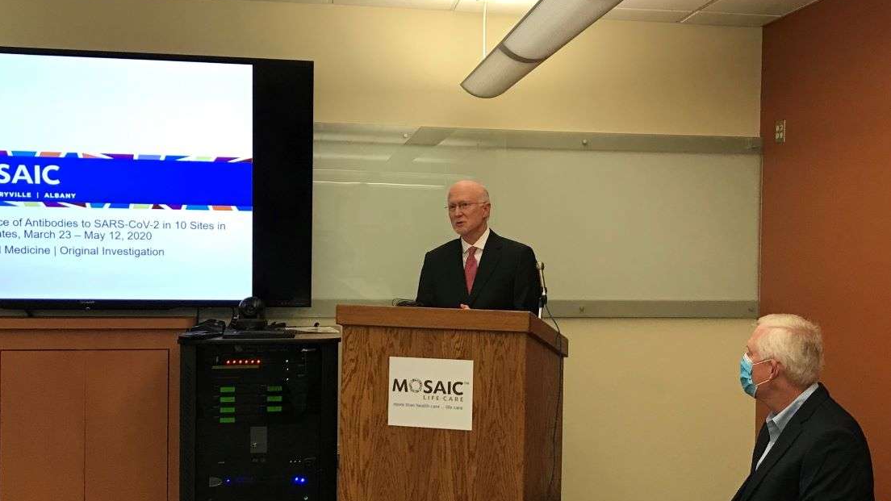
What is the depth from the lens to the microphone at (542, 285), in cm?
277.6
